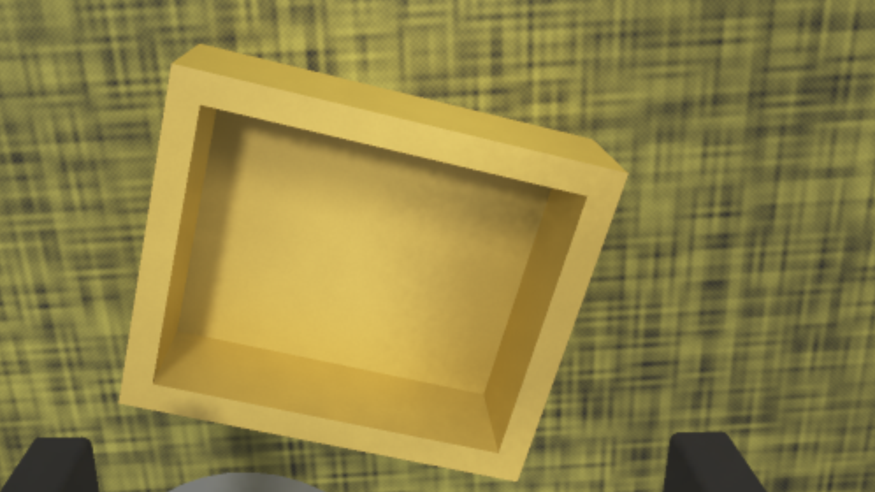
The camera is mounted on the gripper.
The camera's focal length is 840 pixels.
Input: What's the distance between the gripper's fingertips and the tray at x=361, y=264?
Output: 7.5 cm
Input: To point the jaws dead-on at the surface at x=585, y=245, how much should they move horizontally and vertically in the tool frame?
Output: Right 4.3 cm / up 2.0 cm
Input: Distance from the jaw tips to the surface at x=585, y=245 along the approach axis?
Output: 4.9 cm
